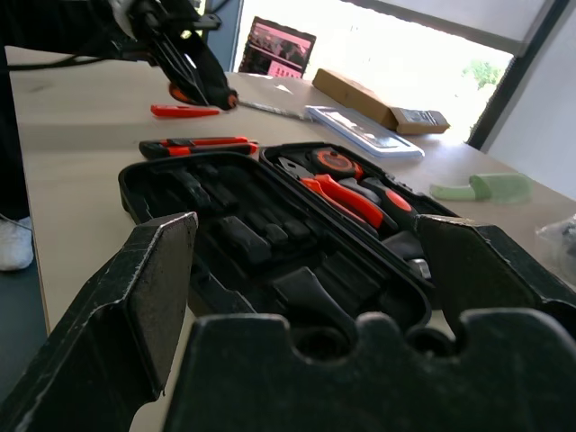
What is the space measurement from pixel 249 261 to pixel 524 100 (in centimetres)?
87.3

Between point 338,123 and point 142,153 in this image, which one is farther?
point 338,123

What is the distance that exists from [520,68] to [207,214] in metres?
0.900

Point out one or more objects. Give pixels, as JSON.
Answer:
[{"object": "small orange tester screwdriver", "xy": [185, 111]}]

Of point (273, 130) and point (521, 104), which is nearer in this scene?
point (273, 130)

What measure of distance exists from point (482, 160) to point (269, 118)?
45.6cm

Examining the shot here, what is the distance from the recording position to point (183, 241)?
0.295ft

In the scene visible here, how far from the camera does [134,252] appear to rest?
6.8 cm

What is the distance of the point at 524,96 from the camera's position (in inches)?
32.41

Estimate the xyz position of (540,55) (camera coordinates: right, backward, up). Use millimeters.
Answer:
(582, -789, 360)

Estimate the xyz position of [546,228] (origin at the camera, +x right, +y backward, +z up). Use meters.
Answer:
(0.285, -0.378, -0.015)

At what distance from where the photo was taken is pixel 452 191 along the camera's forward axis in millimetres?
478

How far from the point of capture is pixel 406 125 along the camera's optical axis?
671mm

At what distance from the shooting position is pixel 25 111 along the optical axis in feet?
1.308

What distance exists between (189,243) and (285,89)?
2.540ft

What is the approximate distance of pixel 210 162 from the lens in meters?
0.345

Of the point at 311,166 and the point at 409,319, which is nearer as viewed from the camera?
the point at 409,319

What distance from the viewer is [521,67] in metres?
0.834
